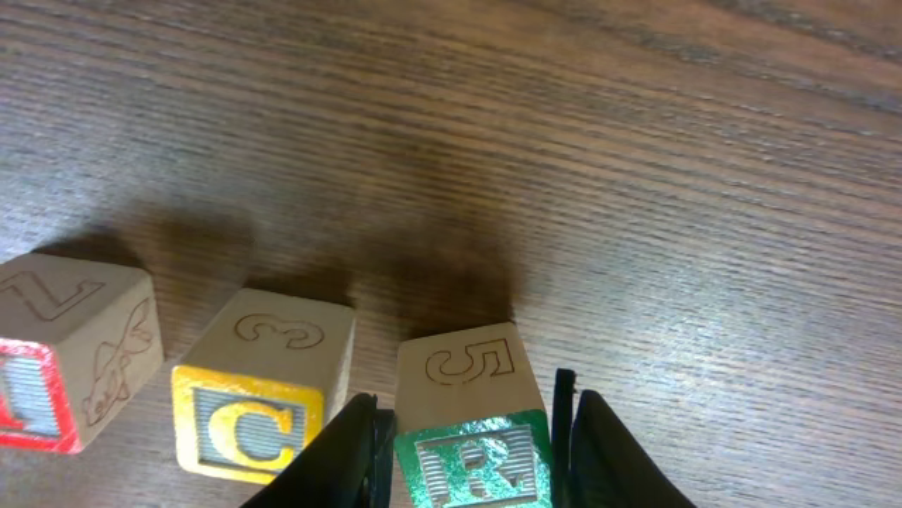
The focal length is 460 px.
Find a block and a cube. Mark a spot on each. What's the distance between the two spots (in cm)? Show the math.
Block: at (79, 326), depth ≈ 9.0 cm
Cube: at (471, 442), depth ≈ 8.6 cm
Offset across the image ≈ 8.0 cm
Depth offset = 9.0 − 8.6 = 0.4 cm
Total distance = √(offset across the image² + depth offset²) = √(8.0² + 0.4²) = 8.0 cm
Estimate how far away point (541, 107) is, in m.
0.09
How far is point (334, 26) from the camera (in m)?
0.09
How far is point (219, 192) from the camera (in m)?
0.10
